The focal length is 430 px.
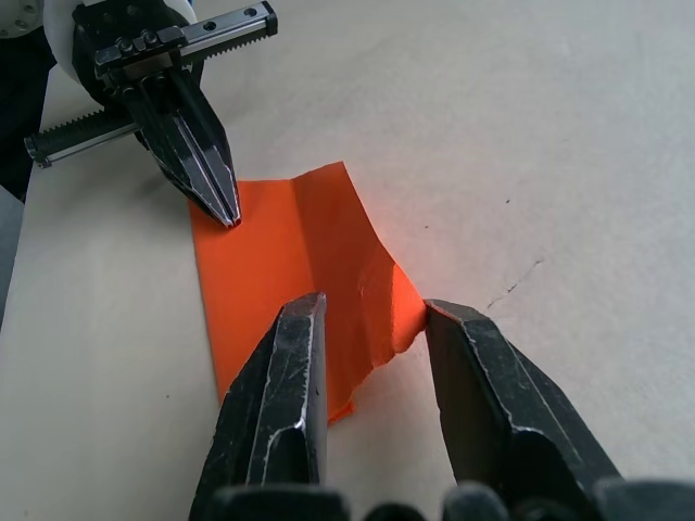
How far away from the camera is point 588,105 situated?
0.16m

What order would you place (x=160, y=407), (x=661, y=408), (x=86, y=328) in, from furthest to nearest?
(x=86, y=328) > (x=160, y=407) > (x=661, y=408)

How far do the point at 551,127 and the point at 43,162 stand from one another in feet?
0.69

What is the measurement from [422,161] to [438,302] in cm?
7.7

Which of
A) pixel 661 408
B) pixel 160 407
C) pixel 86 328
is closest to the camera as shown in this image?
pixel 661 408

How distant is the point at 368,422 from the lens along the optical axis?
10.7cm

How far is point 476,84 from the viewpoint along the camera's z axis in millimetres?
185

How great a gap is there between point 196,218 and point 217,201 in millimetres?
20

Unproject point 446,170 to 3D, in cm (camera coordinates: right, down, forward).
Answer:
(3.7, -3.3, 16.0)

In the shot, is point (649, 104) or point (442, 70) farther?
point (442, 70)

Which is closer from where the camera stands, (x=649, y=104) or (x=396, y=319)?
(x=396, y=319)

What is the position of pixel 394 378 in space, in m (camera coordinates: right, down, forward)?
(0.013, 0.033, 0.115)

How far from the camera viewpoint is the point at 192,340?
0.492 feet

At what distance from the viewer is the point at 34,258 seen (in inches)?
8.11

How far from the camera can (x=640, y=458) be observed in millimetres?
94

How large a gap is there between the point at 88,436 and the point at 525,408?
0.460 ft

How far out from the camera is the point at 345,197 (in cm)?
16.1

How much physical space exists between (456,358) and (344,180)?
103mm

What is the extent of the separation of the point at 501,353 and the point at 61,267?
201 millimetres

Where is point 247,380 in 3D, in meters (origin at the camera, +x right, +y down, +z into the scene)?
(-0.016, 0.020, 0.069)

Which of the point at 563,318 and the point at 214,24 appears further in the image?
the point at 214,24

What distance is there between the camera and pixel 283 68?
0.24 meters

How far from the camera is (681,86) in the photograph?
15.2cm
